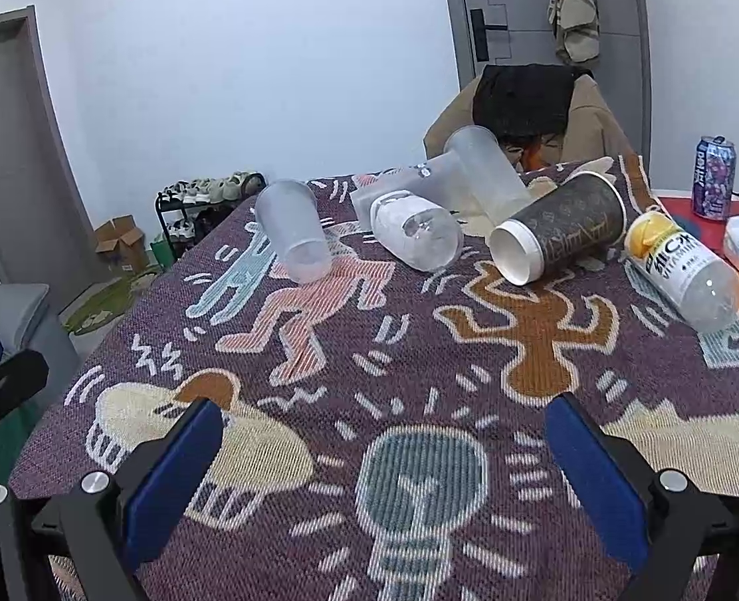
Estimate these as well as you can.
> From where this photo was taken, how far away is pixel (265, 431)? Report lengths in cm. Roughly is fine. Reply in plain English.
The camera is separated from pixel (265, 431) by 28 cm.
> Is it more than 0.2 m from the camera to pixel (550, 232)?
yes
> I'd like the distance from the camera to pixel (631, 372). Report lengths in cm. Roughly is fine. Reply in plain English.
The camera sees pixel (631, 372) at a depth of 26 cm.
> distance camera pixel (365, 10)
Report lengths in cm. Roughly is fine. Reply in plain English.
Along the camera's viewing axis, pixel (365, 10) is 146 cm out.
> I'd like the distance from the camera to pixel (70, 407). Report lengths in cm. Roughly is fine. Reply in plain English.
Pixel (70, 407) lies at roughly 31 cm from the camera.
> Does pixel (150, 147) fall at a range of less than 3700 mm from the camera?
yes
